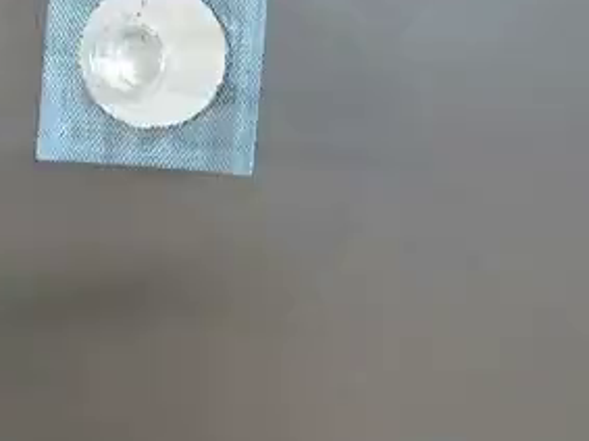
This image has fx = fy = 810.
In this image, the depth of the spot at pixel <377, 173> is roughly 23.4 inches.
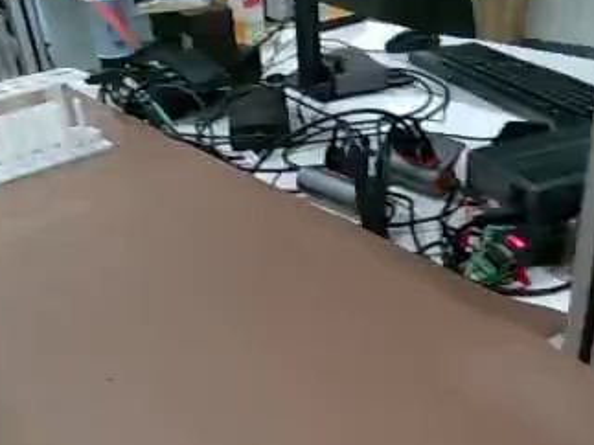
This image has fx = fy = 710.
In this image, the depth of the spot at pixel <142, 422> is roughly 18.8 inches.
